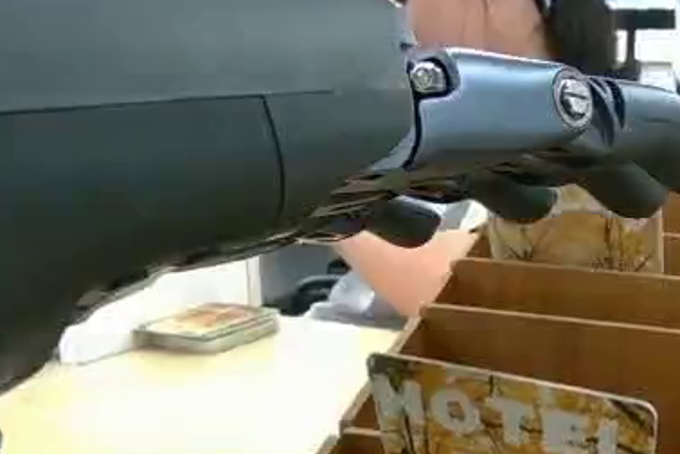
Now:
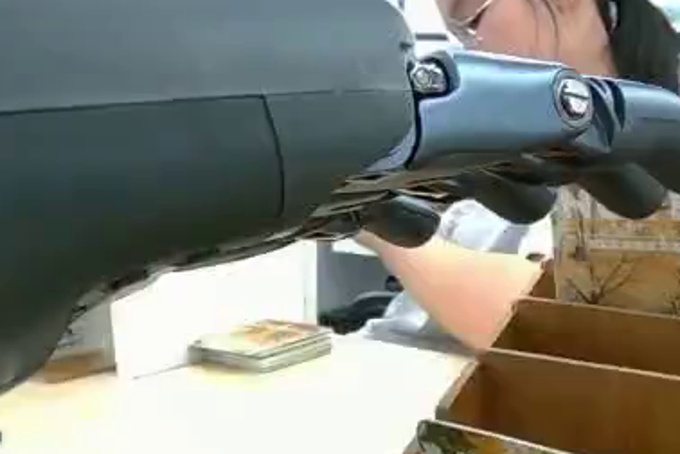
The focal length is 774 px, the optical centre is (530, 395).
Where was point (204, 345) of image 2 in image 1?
[148, 329]
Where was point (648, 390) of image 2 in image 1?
[576, 334]
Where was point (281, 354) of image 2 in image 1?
[226, 335]
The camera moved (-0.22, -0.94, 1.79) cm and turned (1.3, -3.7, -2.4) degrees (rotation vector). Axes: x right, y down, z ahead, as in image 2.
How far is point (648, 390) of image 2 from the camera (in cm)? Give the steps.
Same point in image 1: (576, 334)
Lens distortion: small
With the camera's turn undone = (576, 334) rotated by (-1.3, 3.7, 2.4) degrees = (628, 354)
Shift in y = 354 - 390 = -36 px
Pixels from centre = 354 - 395 = -41 px
Depth = (focal length · move down - pixels from centre · move ahead) / shift = (774 · (-0.94) - (-41) · 1.79) / (-36) = (-727.56 - (-73.39)) / (-36) = -654.17 / (-36) = 18.2 cm
